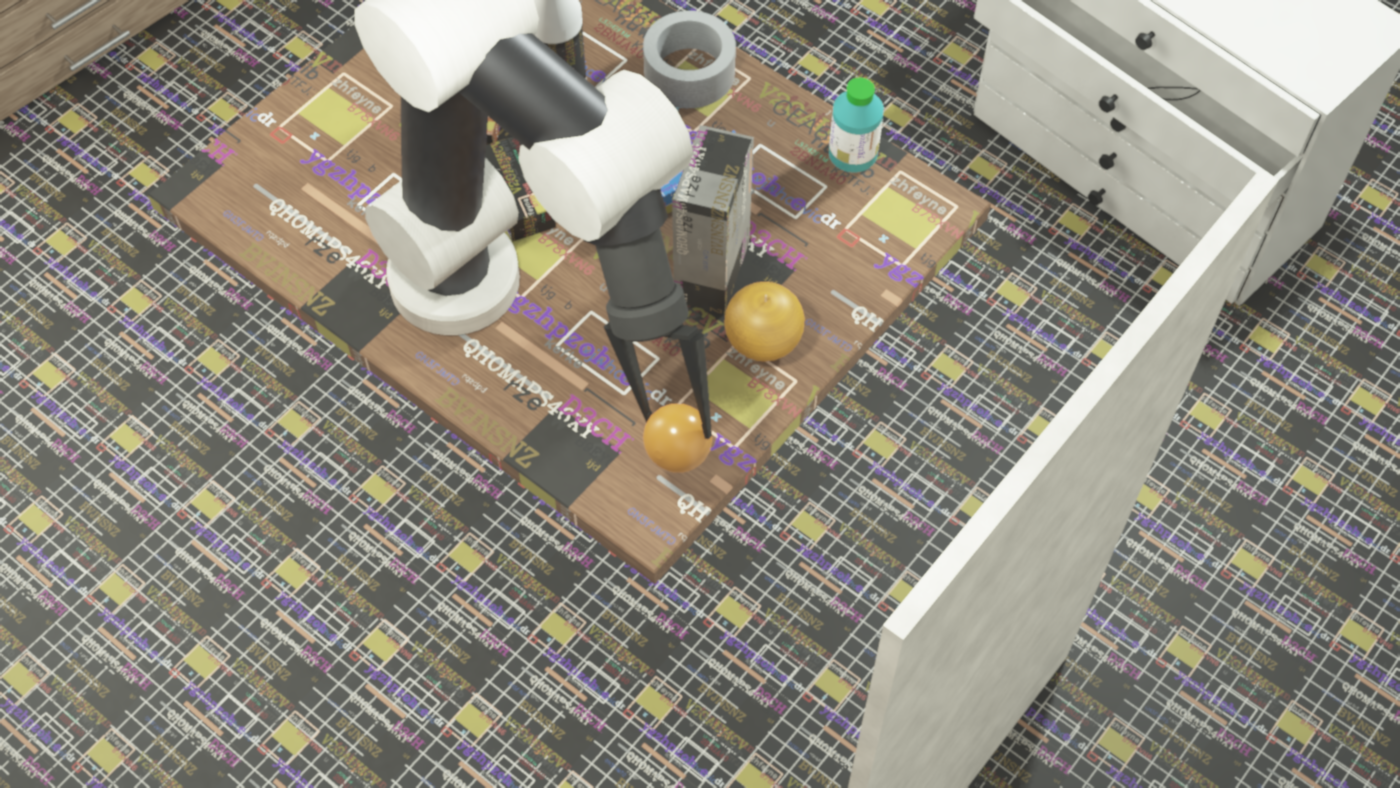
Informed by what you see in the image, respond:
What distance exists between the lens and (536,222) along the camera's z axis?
2010 millimetres

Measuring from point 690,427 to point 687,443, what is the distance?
1.6 centimetres

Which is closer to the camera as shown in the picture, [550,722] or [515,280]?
[515,280]

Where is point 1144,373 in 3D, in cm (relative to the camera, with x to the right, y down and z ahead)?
(42.4, -2.0, 174.8)

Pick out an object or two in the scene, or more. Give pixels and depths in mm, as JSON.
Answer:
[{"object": "box", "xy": [712, 217], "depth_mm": 1831}]

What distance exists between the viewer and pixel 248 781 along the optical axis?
2.63 metres

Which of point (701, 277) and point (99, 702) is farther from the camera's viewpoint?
point (99, 702)

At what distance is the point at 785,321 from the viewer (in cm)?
188.8

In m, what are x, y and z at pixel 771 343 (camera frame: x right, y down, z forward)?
(0.074, -0.052, 1.890)

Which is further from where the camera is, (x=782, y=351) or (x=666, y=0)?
(x=666, y=0)

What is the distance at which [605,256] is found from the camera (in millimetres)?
1677

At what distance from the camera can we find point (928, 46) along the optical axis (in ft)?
11.00

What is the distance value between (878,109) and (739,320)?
0.31 m

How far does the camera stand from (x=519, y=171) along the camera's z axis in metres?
2.03

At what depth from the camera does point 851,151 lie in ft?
6.70

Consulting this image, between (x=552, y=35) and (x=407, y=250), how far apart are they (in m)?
0.33

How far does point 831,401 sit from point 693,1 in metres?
0.90

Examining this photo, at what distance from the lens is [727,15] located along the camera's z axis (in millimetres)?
3389
